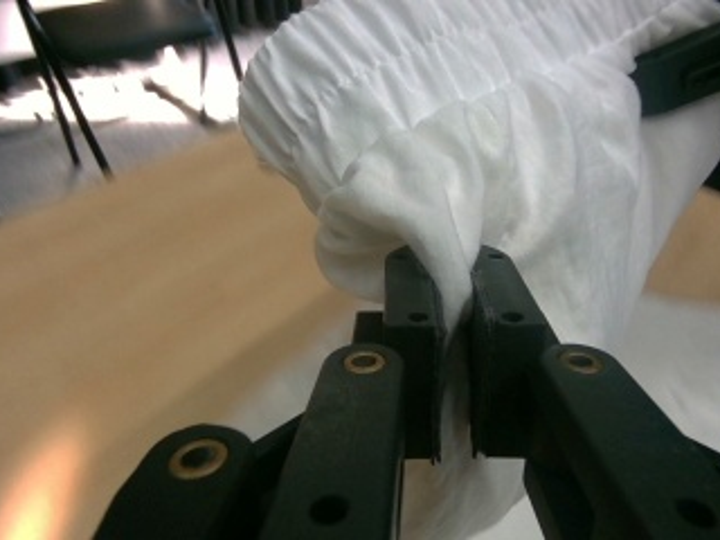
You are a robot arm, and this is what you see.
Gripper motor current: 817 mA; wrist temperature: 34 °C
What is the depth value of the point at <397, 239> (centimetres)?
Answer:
about 10.6 cm
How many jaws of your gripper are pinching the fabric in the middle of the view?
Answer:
Two jaws
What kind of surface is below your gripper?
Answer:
A light brown tabletop
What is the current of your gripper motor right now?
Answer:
817 mA
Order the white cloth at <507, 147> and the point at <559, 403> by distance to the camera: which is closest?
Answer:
the point at <559, 403>
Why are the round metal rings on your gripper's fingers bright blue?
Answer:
The rings on the gripper's fingers aren't blue; they are a brass or gold colour.
